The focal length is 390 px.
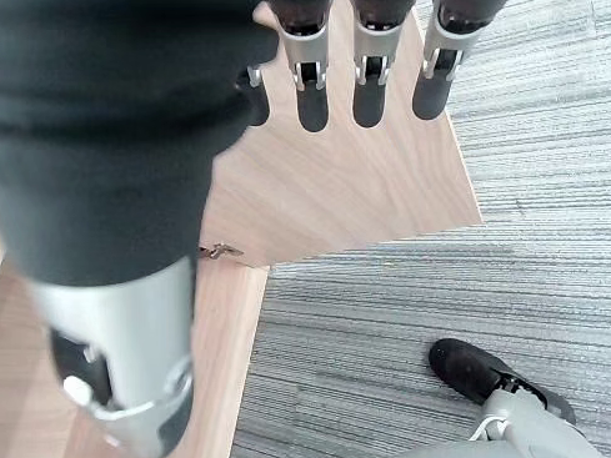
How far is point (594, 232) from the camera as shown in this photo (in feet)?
1.930

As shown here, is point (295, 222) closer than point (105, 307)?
No

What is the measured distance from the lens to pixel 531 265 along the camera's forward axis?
60.6 cm

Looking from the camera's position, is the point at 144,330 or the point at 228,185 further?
the point at 228,185

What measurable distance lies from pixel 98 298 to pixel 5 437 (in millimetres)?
737

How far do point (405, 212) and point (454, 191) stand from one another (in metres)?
0.083

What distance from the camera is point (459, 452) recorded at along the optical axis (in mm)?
225

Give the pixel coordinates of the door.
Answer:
(331, 190)

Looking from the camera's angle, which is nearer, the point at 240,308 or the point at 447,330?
the point at 447,330

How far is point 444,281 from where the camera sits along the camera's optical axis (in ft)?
2.126

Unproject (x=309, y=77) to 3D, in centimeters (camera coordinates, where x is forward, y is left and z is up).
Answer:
(16.6, -0.1, 6.4)

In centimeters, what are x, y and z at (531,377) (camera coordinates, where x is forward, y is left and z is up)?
(55.6, -30.7, -20.3)

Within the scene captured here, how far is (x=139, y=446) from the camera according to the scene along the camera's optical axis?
3.40 inches

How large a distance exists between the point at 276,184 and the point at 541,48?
1.917ft

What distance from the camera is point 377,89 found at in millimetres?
177

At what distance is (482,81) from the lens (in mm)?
758

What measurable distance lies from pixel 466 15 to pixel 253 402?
71.5cm

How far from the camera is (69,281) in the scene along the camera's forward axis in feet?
0.207

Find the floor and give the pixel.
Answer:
(581, 273)
